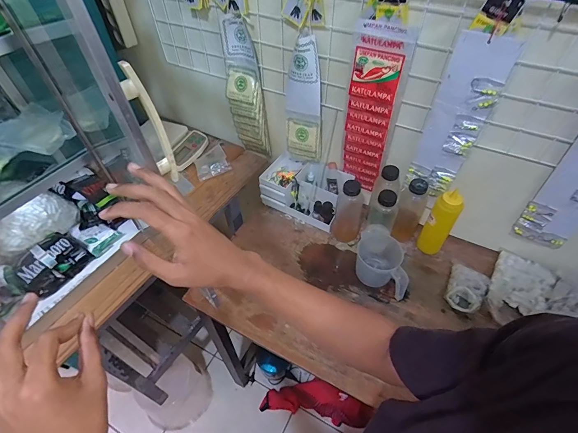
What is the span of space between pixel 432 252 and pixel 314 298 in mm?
555

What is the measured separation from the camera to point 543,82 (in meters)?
0.54

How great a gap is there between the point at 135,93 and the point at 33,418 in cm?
28.6

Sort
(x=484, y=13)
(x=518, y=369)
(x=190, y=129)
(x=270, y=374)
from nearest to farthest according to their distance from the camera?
(x=518, y=369) → (x=484, y=13) → (x=190, y=129) → (x=270, y=374)

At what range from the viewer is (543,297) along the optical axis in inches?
28.79

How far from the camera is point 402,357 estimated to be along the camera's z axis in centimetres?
37.8

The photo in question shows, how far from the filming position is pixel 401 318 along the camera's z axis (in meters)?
0.74

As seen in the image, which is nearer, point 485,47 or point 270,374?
point 485,47

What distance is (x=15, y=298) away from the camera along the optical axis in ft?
2.05

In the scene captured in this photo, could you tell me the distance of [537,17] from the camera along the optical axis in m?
0.48

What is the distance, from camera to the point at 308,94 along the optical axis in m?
0.77

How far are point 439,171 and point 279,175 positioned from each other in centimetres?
41.1

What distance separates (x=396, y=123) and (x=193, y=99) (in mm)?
612

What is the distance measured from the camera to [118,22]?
87.4 centimetres

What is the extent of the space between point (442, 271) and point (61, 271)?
850mm

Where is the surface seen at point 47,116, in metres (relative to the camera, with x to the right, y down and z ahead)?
(-0.482, -0.199, 0.653)

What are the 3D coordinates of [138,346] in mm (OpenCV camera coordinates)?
(-496, 429, 1082)

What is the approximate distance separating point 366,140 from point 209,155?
17.90 inches

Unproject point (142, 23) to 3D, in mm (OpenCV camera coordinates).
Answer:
(-392, -519, 879)

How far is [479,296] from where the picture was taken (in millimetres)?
751

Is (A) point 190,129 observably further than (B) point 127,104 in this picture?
Yes

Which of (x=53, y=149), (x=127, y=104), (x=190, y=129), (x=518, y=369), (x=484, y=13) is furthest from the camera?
(x=190, y=129)

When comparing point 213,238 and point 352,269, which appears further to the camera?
point 352,269
